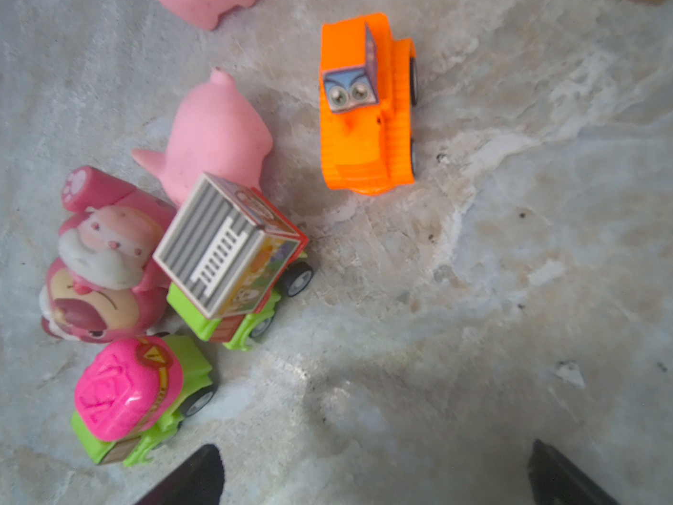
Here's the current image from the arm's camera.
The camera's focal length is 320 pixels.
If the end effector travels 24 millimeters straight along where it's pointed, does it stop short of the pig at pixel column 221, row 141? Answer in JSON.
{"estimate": true}

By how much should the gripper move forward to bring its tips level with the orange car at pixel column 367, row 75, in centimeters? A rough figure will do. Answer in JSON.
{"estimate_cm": 3}

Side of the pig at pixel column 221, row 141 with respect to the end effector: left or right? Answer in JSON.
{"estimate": "left"}

